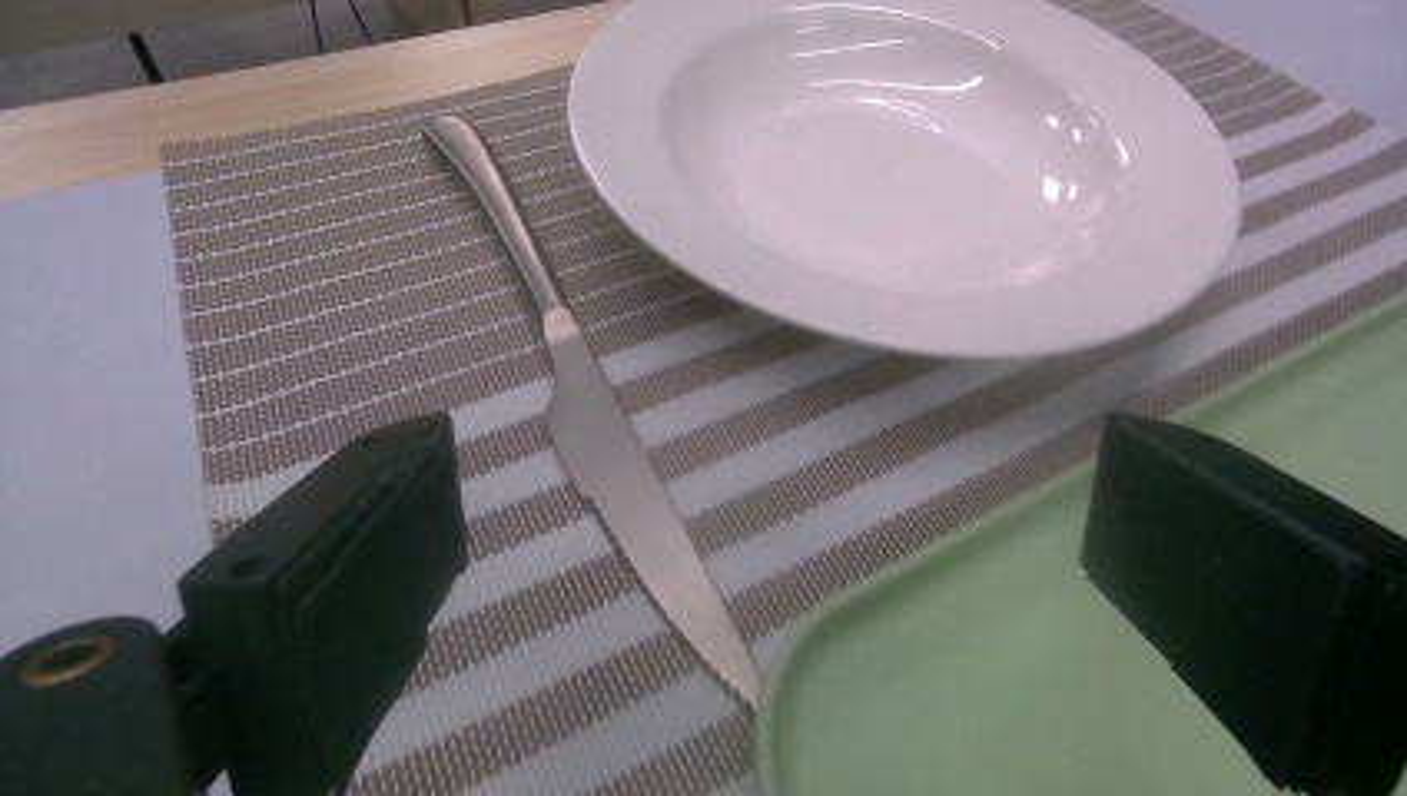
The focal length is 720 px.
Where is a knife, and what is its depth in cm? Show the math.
Location: (615, 462)
Edge pixels: (552, 432), (616, 398)
Size in the image = √((616 - 552)² + (432 - 398)²) = 72 px
Physical size ≈ 2.0 cm
Depth = focal length · physical size / size in the image = 720 · 2.0 / 72 = 20.0 cm
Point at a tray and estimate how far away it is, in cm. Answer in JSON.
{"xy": [1076, 681], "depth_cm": 15.9}
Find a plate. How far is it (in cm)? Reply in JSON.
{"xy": [897, 157], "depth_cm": 26.7}
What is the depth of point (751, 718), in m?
0.15
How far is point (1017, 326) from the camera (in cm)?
18.4
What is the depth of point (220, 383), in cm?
19.4
